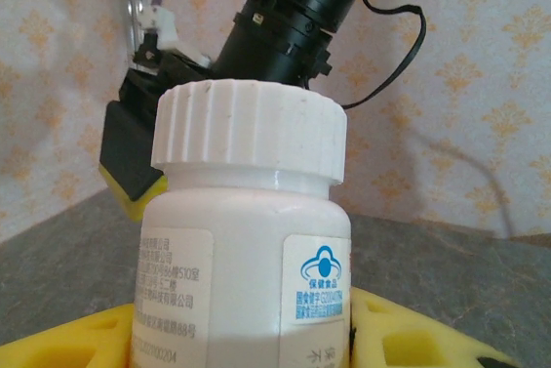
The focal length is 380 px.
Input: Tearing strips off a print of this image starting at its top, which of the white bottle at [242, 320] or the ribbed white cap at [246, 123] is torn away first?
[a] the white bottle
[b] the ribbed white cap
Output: b
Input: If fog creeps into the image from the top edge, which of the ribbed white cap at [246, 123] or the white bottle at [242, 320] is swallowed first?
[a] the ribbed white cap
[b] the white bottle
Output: a
